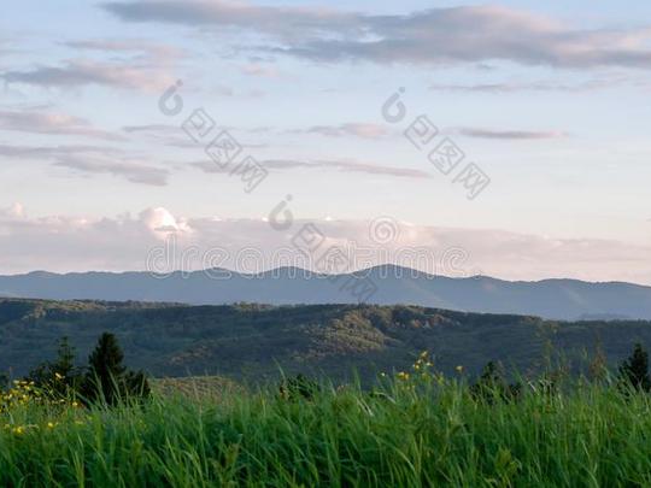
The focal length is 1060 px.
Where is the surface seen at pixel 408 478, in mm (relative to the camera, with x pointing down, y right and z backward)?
(1564, 549, -7050)

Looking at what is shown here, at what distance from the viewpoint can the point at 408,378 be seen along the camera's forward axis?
9.41m

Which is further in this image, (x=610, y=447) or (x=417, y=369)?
(x=417, y=369)

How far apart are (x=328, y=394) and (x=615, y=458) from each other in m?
2.45

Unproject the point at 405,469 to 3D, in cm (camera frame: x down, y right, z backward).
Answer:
(153, 54, -720)

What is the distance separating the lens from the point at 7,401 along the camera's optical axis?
1207 centimetres

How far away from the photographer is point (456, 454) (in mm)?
7861

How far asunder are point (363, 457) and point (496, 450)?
3.52ft

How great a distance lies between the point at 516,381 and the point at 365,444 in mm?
2052

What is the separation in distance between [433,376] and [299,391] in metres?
1.20

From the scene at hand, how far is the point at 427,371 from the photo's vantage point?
31.4 ft

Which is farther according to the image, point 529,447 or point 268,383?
point 268,383

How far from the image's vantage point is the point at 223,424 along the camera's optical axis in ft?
28.0

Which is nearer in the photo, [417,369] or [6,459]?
[6,459]

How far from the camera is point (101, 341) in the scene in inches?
1507

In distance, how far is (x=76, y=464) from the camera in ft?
24.6

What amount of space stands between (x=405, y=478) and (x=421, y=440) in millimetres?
308

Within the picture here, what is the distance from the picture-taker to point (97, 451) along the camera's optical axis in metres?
7.77

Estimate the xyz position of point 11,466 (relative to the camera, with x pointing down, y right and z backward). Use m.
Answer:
(1.71, -2.41, -8.12)

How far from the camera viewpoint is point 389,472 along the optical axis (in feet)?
24.3

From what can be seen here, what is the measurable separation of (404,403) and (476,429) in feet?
2.21
